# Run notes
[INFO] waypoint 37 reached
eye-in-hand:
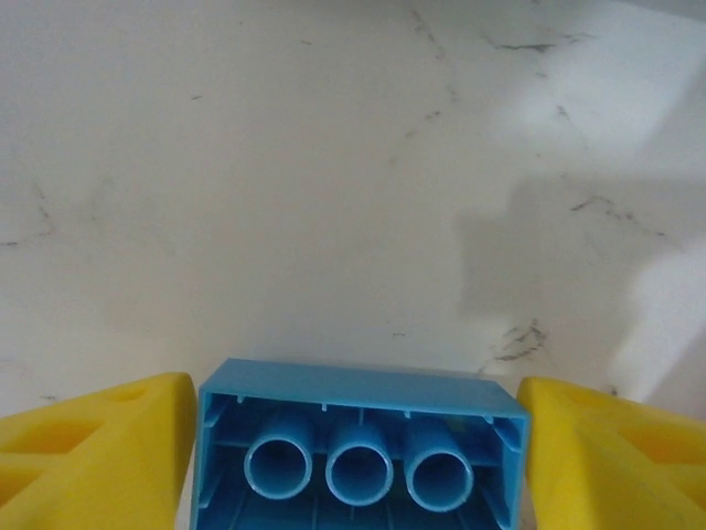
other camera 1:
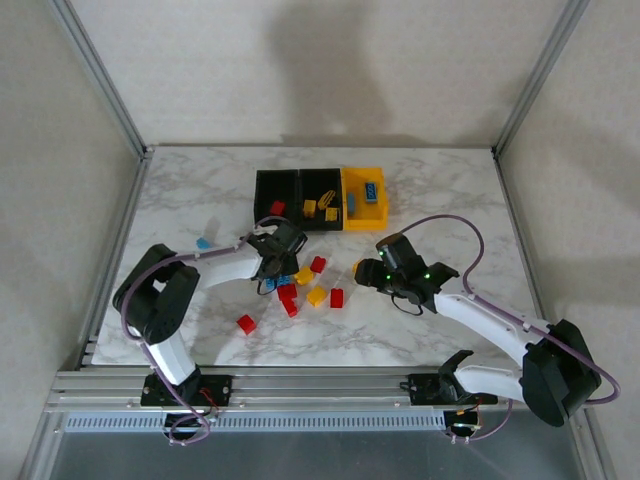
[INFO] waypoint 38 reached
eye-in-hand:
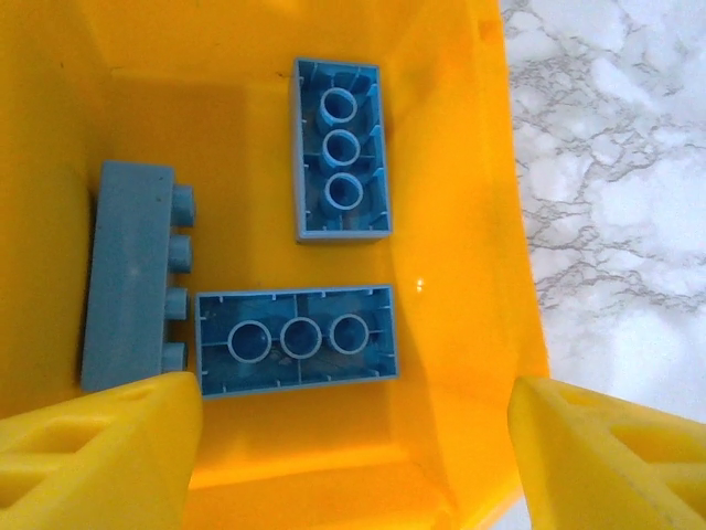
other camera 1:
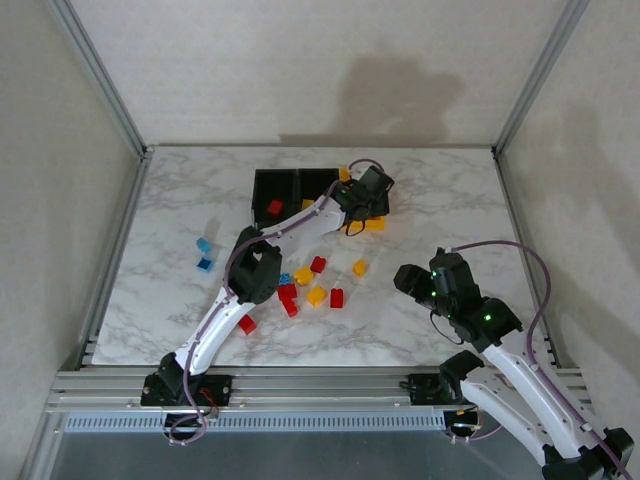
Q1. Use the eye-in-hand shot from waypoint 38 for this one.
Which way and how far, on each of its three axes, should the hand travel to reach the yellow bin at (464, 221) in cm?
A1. You'd move 2.9cm to the right, 2.5cm up and 4.0cm forward.

